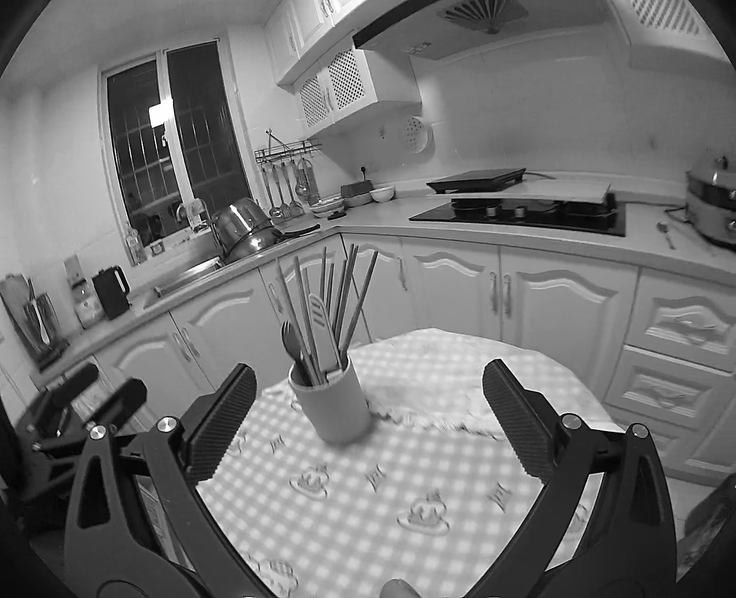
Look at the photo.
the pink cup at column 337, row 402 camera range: 12.2 in
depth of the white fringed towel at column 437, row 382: 15.9 in
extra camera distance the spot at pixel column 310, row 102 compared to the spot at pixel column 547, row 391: 47.0 in
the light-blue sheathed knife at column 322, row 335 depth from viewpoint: 13.7 in
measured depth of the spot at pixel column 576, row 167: 34.0 in
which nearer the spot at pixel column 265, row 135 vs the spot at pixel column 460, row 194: the spot at pixel column 460, row 194
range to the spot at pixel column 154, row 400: 35.3 in
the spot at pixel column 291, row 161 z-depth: 66.7 in
